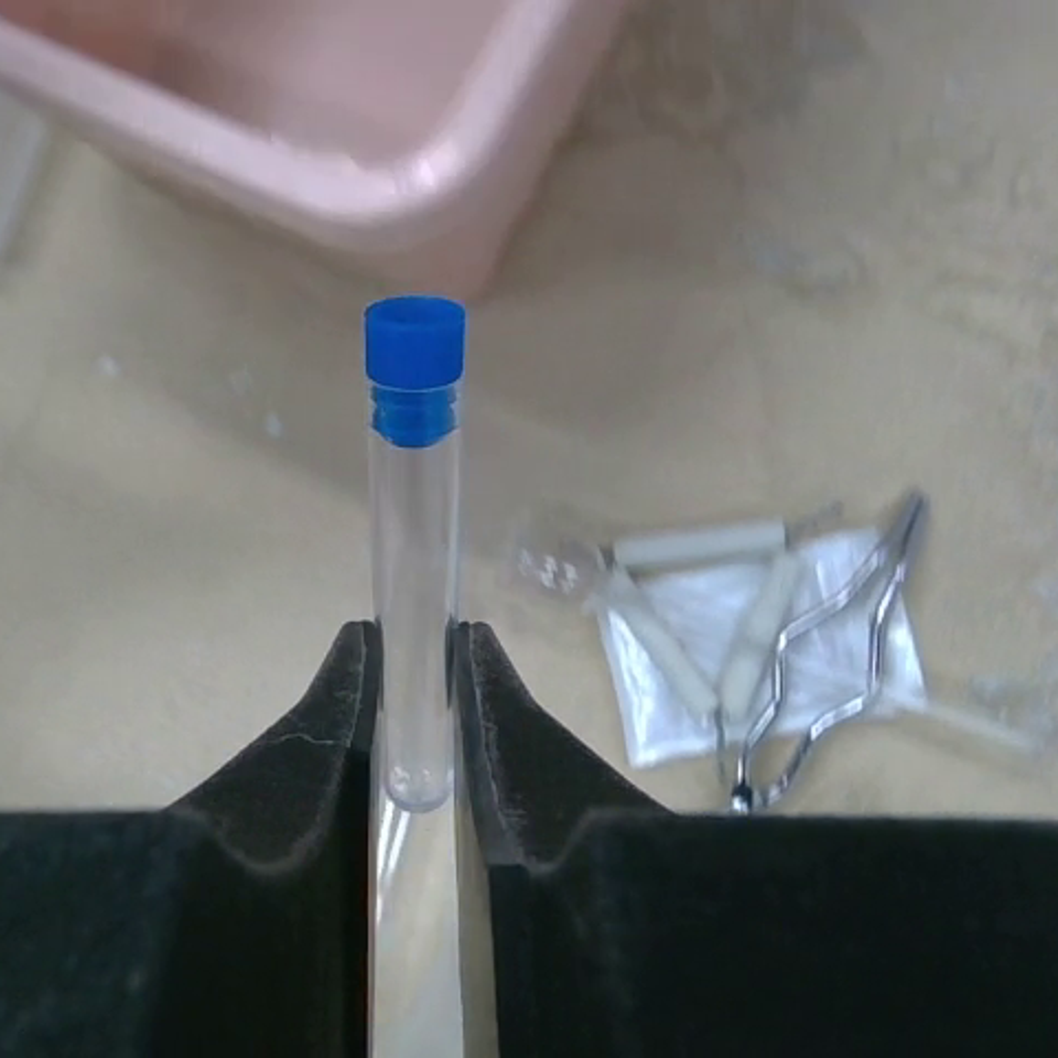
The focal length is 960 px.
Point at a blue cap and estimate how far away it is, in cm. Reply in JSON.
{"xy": [415, 325], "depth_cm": 11.5}
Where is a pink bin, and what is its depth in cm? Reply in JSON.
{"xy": [355, 115], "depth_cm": 35.3}
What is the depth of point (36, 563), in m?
0.365
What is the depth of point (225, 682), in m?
0.349
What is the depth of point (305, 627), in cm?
34.6
